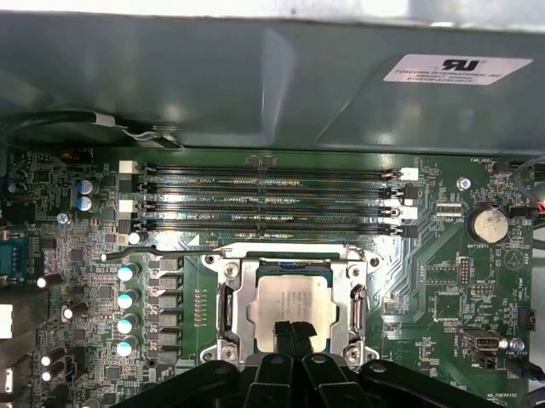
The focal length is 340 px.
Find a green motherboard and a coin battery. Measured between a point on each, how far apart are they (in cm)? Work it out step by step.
Green motherboard: pixel (426, 281), depth ~ 19.6 cm
Coin battery: pixel (490, 223), depth ~ 19.1 cm
Difference across the image ~ 4.9 cm
Depth difference = 19.6 - 19.1 = 0.5 cm
Total distance = sqrt(difference across the image**2 + depth difference**2) = sqrt(4.9**2 + 0.5**2) = 4.9 cm
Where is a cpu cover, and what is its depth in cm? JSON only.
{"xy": [243, 299], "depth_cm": 18.6}
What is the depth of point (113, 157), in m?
0.190
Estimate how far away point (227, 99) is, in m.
0.113
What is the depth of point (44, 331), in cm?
18.9
